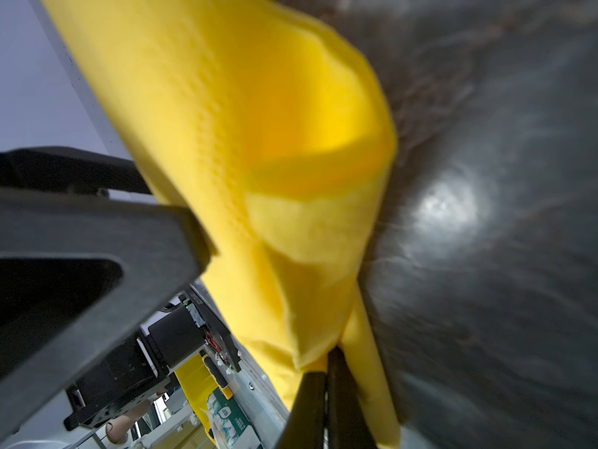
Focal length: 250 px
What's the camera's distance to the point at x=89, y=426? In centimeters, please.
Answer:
28.7 cm
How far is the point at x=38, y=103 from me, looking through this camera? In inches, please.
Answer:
18.3 in
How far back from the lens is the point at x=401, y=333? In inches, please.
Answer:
2.5 in
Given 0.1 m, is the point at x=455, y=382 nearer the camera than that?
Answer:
yes
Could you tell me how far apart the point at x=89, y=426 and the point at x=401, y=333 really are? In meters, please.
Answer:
0.366 m
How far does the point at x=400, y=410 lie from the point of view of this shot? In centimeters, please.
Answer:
8.1 cm
